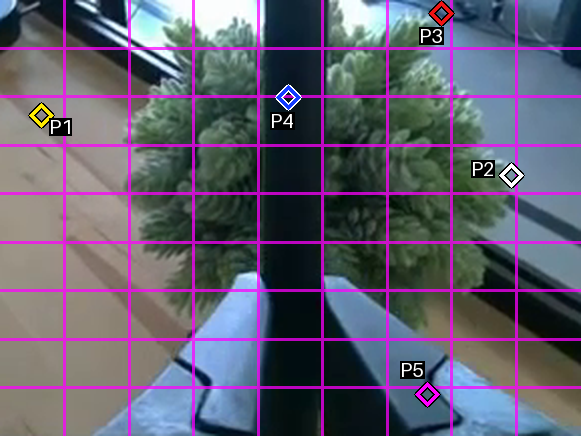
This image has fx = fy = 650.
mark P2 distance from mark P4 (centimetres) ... 202
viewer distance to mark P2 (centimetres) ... 201
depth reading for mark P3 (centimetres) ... 308
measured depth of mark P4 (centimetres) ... 10
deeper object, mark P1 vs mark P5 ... mark P1
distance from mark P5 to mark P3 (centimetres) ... 323
